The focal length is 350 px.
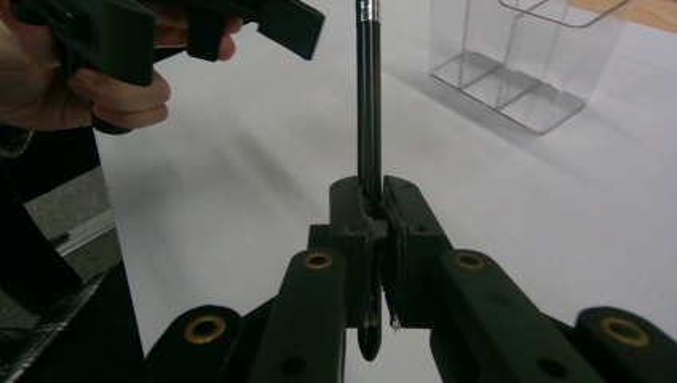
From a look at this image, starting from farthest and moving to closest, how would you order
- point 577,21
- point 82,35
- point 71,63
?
point 577,21 → point 71,63 → point 82,35

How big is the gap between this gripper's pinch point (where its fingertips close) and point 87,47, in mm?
106

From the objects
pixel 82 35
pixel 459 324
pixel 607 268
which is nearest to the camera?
pixel 459 324

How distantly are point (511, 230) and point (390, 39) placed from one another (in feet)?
0.88

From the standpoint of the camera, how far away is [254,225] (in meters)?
0.26

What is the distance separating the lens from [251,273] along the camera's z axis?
0.23 meters

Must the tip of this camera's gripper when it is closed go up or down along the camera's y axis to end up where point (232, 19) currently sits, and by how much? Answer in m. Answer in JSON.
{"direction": "up", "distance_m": 0.101}

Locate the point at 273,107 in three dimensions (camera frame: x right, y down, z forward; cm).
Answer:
(-6.4, -8.3, 34.7)

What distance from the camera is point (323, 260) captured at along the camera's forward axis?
0.237 ft

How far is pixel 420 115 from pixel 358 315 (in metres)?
0.25

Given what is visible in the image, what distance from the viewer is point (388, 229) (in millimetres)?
86

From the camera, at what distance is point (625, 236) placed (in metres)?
0.21

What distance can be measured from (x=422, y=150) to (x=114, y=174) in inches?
11.09

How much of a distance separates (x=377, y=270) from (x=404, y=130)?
22.7 centimetres

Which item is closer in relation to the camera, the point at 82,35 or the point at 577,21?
the point at 82,35

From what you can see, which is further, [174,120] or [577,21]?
[174,120]

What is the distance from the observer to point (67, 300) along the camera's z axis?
0.34 m

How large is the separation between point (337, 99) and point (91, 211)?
1340 millimetres

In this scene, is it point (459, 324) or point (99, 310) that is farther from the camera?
point (99, 310)

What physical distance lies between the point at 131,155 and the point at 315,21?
0.835ft

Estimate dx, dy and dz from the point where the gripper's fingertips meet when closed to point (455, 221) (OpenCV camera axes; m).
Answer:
(0.070, 0.014, 0.121)

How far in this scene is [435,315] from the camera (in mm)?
76

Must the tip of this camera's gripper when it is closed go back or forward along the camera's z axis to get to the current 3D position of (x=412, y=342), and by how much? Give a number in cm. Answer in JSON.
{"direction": "forward", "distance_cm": 7.8}

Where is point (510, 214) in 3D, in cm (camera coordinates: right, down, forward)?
(11.4, 1.6, 22.9)

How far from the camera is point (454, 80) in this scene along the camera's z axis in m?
0.31

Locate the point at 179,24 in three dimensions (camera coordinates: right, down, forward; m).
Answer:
(-0.087, -0.092, 0.190)

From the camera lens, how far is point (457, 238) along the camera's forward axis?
225 millimetres
